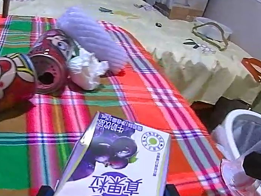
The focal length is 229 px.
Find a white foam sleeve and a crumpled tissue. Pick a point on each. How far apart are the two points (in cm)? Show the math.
White foam sleeve: pixel (94, 42), depth ≈ 26.5 cm
Crumpled tissue: pixel (87, 66), depth ≈ 24.3 cm
Gap in the image plane ≈ 3.8 cm
Depth gap = 26.5 − 24.3 = 2.2 cm
Straight-line distance = √(gap in the image plane² + depth gap²) = √(3.8² + 2.2²) = 4.4 cm
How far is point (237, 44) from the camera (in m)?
1.105
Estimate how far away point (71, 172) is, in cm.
10.9
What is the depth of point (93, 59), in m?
0.258
